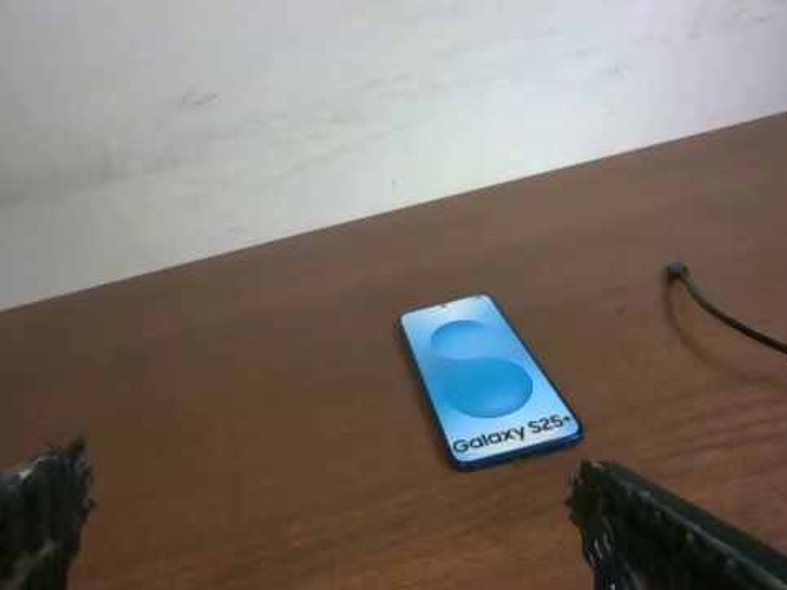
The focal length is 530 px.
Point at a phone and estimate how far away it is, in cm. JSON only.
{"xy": [509, 420], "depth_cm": 31.3}
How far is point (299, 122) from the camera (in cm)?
56.8
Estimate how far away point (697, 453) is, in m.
0.28
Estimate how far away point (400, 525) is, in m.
0.28
